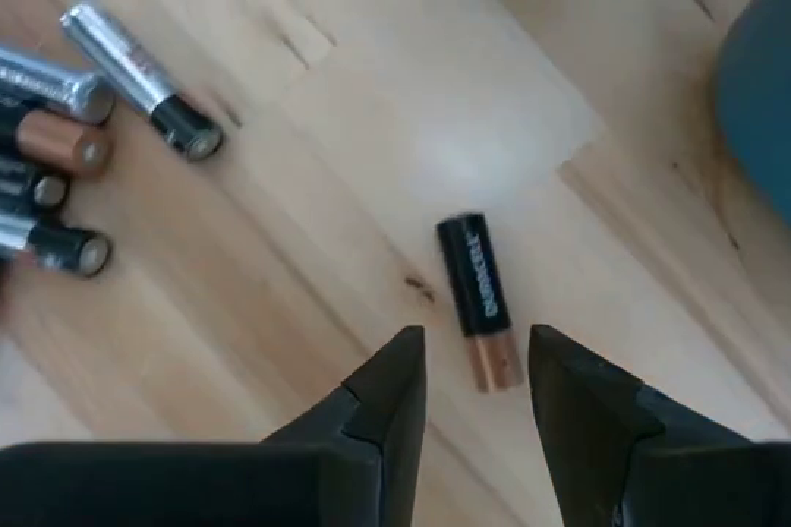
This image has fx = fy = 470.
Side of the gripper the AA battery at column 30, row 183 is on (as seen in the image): left
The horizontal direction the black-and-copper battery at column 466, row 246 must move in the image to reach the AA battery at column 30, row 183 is left.
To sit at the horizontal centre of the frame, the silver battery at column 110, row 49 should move right.
